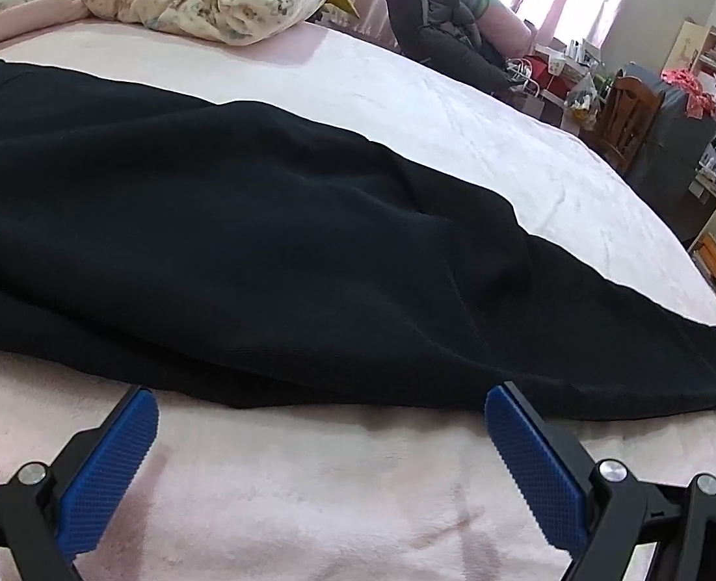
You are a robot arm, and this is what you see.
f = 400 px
What's the depth to the pink bed at (324, 536) in inches? Digits only.
Answer:
4.4
Need to know if the surface at (343, 198) is further from the camera than the surface at (140, 344). Answer yes or no.
Answer:
Yes
Locate the black pants and estimate the distance from the camera (inches).
Answer:
(207, 244), 6.7 inches
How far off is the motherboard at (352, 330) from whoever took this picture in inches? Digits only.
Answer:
Motherboard not visible
